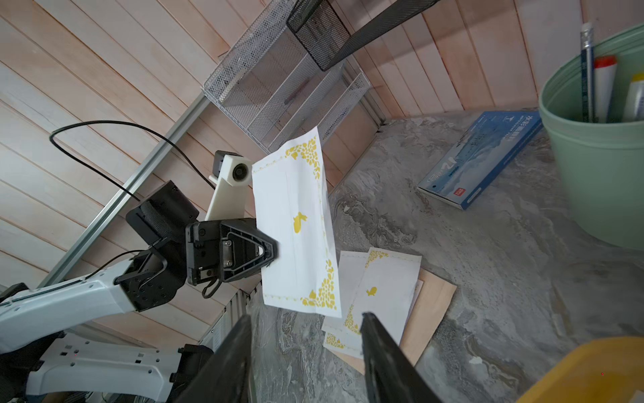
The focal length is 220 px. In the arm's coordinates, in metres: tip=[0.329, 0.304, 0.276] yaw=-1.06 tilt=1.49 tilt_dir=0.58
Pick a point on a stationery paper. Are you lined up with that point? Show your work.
Stationery paper: at (300, 286)
Where the gripper would land if it went straight down: below the picture
Gap right in the picture ≈ -0.060 m
Gap up in the picture ≈ 0.079 m
Picture right, in the arm's axes = (cos(yaw), sin(yaw)) = (cos(-1.06), sin(-1.06)) = (0.489, -0.872)
Picture up, in the arm's axes = (-sin(yaw), cos(yaw)) = (0.872, 0.489)
Move = gap right × picture right + gap up × picture up = -0.060 × (0.489, -0.872) + 0.079 × (0.872, 0.489) = (0.040, 0.091) m
Goal = tip + move = (0.329, 0.304) + (0.040, 0.091) = (0.369, 0.395) m
Distance to move = √(0.040² + 0.091²) = 0.099 m
Lined up (within 0.02 m)? 0.099 ≥ 0.02, so no
